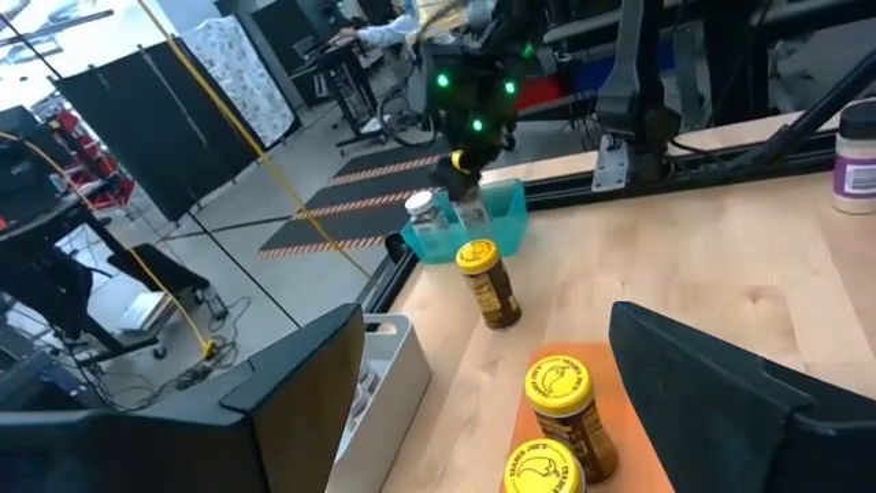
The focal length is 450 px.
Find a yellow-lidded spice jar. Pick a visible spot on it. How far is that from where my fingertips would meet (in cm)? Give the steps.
Where the fingertips would meet: at (482, 328), depth ≈ 11.0 cm
Yellow-lidded spice jar: at (557, 375), depth ≈ 33.0 cm
Forward = object depth - fingertip depth = 33.0 - 11.0 = 22.0 cm
Right of the fingertips ≈ 7.7 cm
Down from the fingertips ≈ 7.4 cm
Distance = √(forward² + right² + down²) = √(22.0² + 7.7² + 7.4²) = 24.5 cm
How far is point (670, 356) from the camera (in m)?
0.08
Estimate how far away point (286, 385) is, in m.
0.07
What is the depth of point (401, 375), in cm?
47.6
